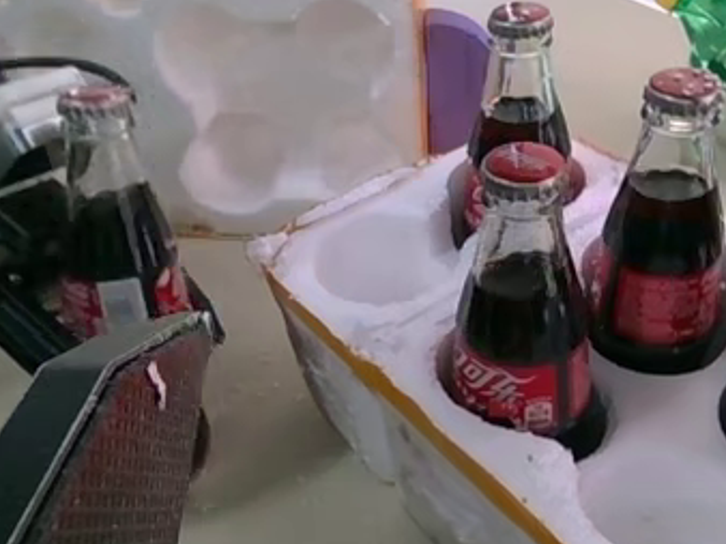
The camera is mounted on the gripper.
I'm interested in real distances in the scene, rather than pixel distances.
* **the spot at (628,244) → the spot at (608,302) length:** 3 cm
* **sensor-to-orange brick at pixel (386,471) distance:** no orange brick in view
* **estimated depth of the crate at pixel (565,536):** 25 cm
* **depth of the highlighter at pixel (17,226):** no highlighter visible
